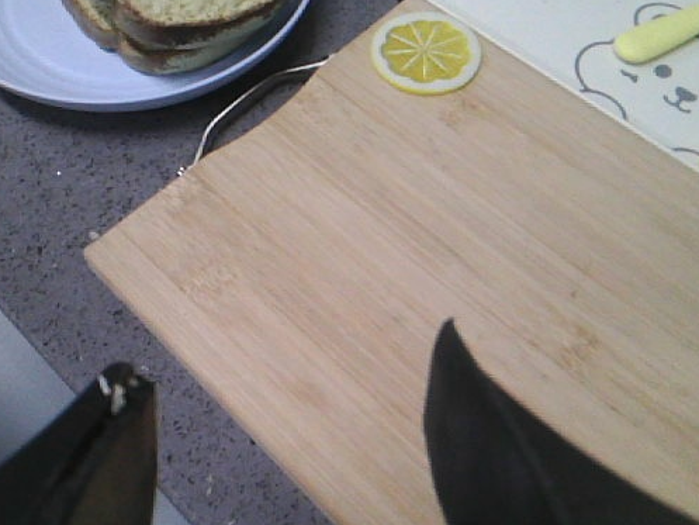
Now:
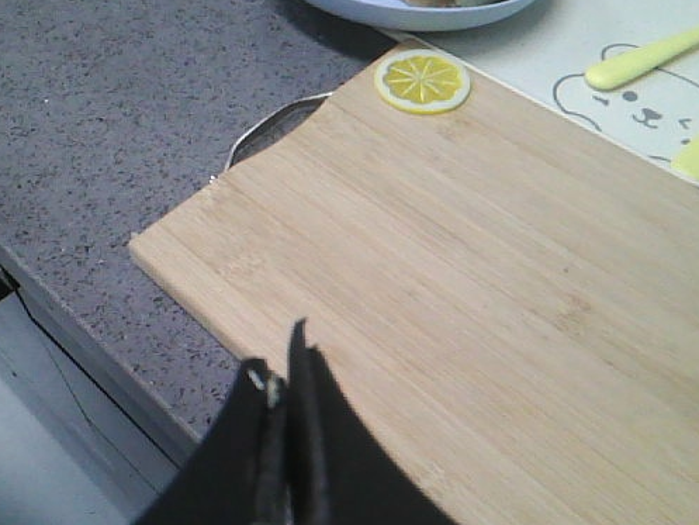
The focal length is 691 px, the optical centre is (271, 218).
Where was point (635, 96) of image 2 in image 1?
[668, 71]
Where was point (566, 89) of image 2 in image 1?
[590, 60]
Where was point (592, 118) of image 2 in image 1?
[617, 99]
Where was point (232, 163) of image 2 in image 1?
[204, 152]
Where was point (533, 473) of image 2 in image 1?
out of view
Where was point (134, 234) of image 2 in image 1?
[92, 234]
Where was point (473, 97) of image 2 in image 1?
[482, 74]
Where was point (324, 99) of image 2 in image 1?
[313, 71]
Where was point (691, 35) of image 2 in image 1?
out of view
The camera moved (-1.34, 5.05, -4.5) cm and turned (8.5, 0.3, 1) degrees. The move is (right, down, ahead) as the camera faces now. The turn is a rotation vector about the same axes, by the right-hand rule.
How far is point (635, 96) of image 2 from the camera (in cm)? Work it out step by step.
Same point in image 1: (668, 71)
Lens distortion: small
Corrected for the turn = (668, 71) rotated by (-8.5, -0.3, -1) degrees = (653, 169)
Shift in y = 169 − 96 = 73 px
Pixels from centre = 169 − 218 = -49 px
Depth = (focal length × move down − pixels from centre × move ahead) ÷ shift = (691 × 5.05 − (-49) × (-4.5)) ÷ 73 = (3489.55 − 220.5) ÷ 73 = 3269.05 ÷ 73 = 44.8 cm
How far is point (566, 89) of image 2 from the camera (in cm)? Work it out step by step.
Same point in image 1: (590, 60)
Lens distortion: small
Corrected for the turn = (590, 60) rotated by (-8.5, -0.3, -1) degrees = (577, 160)
Shift in y = 160 − 89 = 71 px
Pixels from centre = 160 − 218 = -58 px
Depth = (focal length × move down − pixels from centre × move ahead) ÷ shift = (691 × 5.05 − (-58) × (-4.5)) ÷ 71 = (3489.55 − 261) ÷ 71 = 3228.55 ÷ 71 = 45.5 cm
